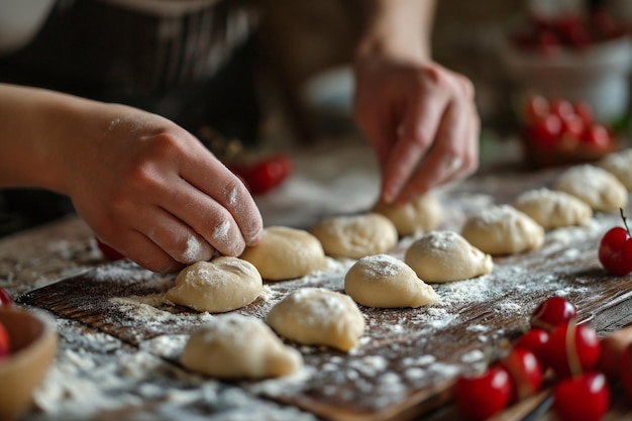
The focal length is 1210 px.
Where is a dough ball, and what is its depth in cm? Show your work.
Position in the image: (239, 349)
Edges: (185, 345), (302, 357)
Span in the image = sqrt((302 - 185)^2 + (357 - 345)^2) = 118 px
Actual span: about 5.6 cm
Distance = focal length * actual span / span in the image = 1210 * 5.6 / 118 = 57.4 cm
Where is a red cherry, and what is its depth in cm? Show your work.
Position in the image: (571, 349)
Edges: (551, 367), (594, 329)
Span in the image = sqrt((594 - 551)^2 + (367 - 329)^2) = 57 px
Actual span: about 2.7 cm
Distance = focal length * actual span / span in the image = 1210 * 2.7 / 57 = 57.3 cm
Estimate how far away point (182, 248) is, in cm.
66.9
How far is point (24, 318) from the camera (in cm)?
55.9
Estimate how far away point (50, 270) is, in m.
0.75
